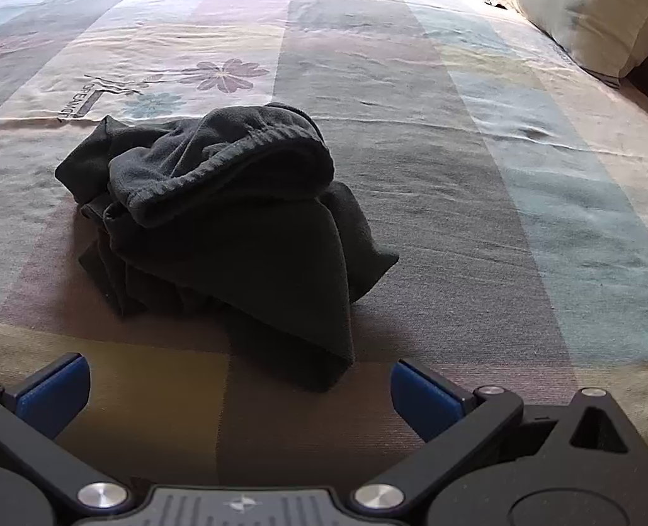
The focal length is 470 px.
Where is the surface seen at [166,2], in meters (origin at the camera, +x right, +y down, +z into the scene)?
(-0.285, -0.505, 0.769)

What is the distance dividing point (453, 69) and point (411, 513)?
680mm

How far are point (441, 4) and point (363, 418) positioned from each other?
0.960 meters

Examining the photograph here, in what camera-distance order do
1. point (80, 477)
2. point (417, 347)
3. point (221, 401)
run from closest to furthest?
point (80, 477), point (221, 401), point (417, 347)

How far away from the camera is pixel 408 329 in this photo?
1.030 feet

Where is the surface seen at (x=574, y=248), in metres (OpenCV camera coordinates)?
(0.233, -0.012, 0.391)

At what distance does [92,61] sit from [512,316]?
0.612 metres

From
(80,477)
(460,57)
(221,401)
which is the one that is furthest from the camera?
(460,57)

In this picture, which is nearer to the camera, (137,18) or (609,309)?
(609,309)

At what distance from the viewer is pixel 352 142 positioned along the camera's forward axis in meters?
0.460

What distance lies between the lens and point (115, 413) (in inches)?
9.85

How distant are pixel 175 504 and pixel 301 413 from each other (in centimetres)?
21.9

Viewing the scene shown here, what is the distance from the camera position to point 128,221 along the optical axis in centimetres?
25.9

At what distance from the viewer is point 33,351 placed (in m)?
0.265

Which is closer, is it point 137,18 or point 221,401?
point 221,401

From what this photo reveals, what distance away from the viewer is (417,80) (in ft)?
1.922

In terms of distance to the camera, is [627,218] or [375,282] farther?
[627,218]

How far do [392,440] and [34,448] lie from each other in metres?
0.230

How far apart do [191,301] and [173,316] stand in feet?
0.086

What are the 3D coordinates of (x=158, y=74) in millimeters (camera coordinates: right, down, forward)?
(-206, -244, 544)

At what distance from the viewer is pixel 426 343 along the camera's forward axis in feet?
1.010

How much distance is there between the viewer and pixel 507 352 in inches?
12.20

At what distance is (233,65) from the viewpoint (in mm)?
571
